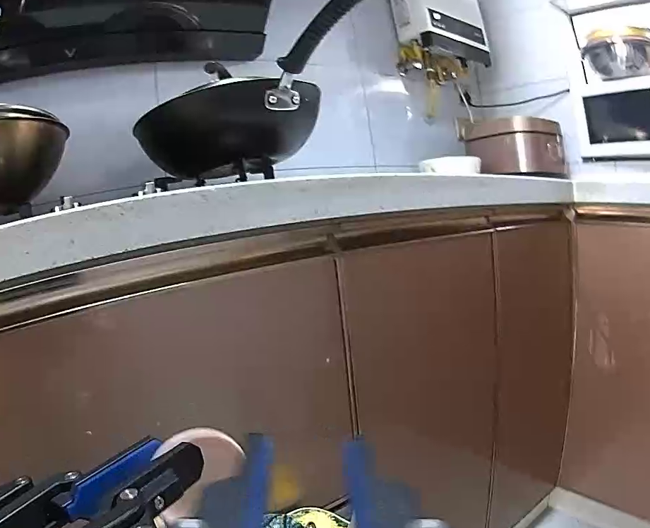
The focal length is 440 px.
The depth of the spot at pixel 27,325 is 29 centimetres.
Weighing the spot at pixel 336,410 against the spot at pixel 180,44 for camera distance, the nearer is the spot at pixel 336,410.
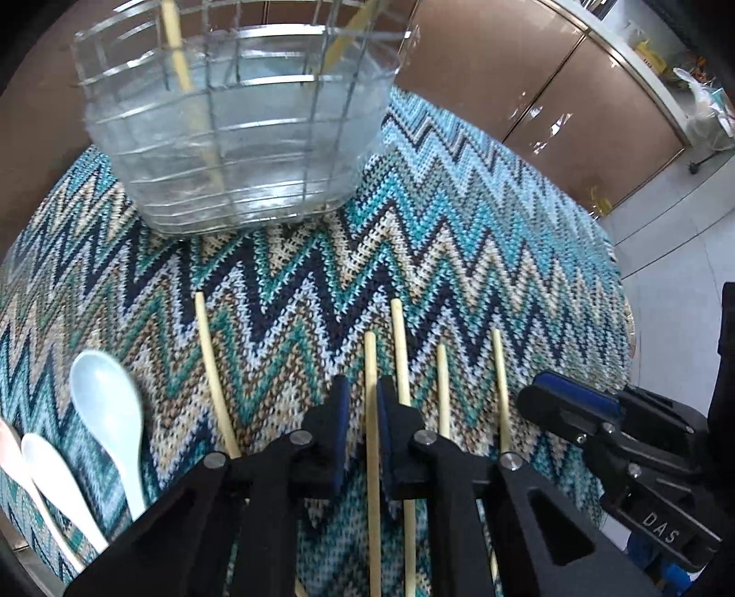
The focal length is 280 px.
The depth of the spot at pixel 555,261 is 20 centimetres.
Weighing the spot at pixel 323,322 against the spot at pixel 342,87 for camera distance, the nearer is the spot at pixel 342,87.
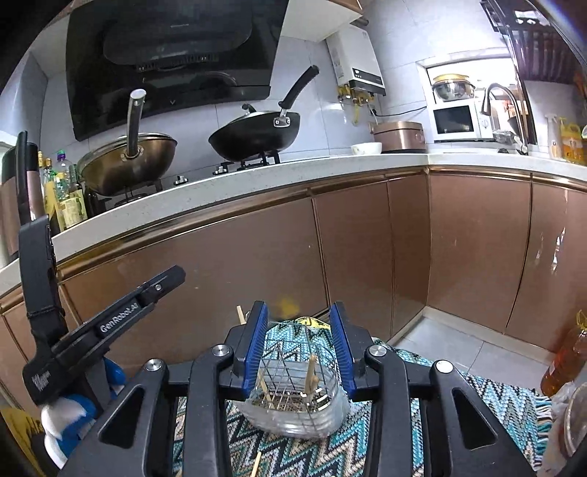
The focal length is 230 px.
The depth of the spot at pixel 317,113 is 109 centimetres.
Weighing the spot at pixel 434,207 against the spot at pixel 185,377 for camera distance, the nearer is the spot at pixel 185,377.
